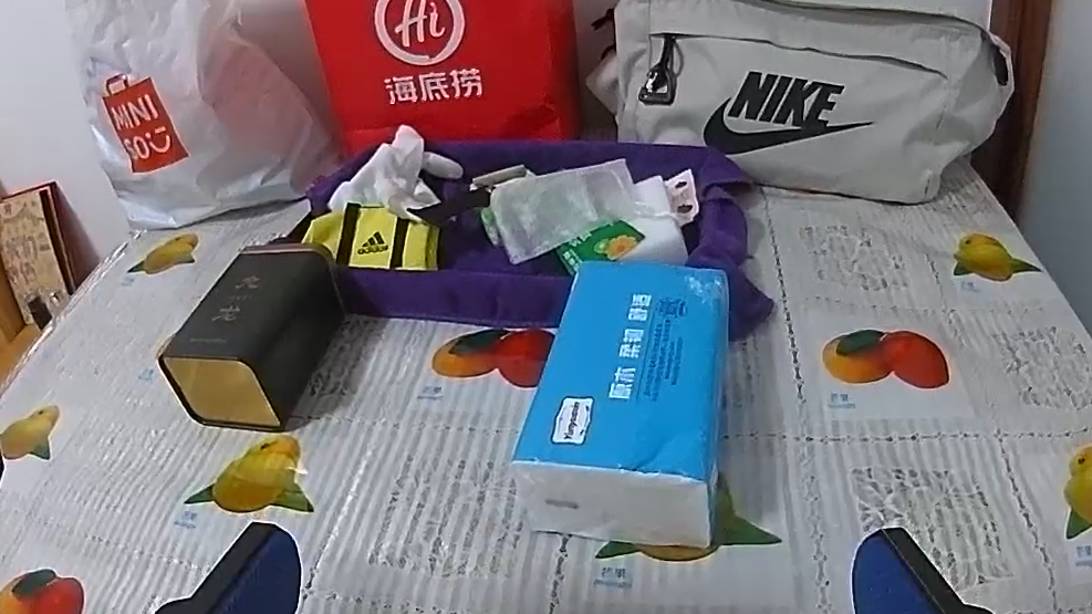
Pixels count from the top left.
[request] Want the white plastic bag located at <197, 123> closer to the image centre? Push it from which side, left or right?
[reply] Left.
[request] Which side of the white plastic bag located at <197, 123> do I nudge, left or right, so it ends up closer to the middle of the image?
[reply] Left.
